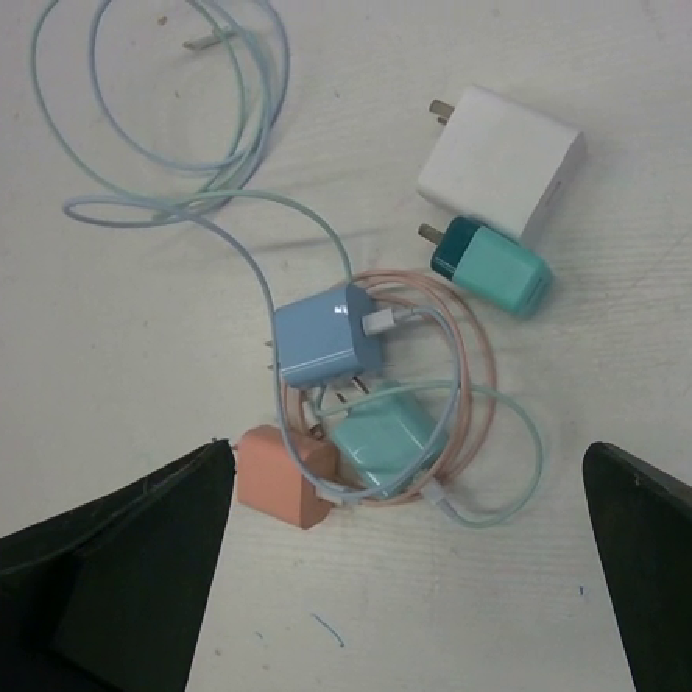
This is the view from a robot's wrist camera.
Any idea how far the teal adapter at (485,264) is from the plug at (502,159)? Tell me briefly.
Best guess: 1.8 inches.

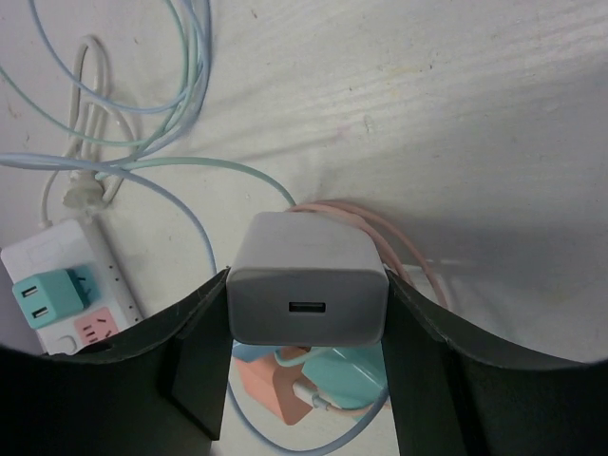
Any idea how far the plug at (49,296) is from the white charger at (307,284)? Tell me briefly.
Best guess: 9.9 inches.

